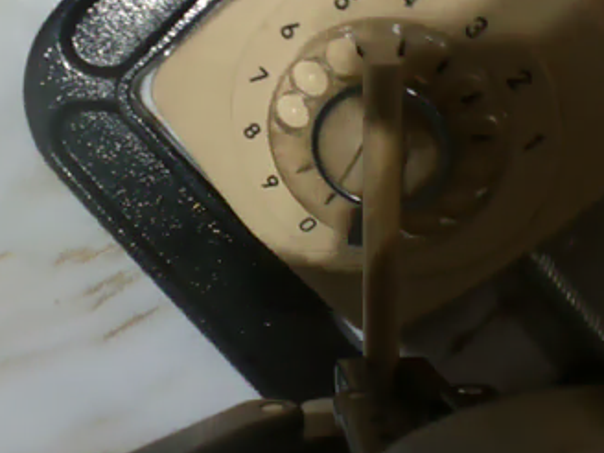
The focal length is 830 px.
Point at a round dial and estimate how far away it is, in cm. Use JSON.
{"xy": [396, 21], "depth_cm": 25.7}
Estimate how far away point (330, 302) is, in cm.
32.7
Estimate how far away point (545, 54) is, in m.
0.250
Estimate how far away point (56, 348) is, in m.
0.367
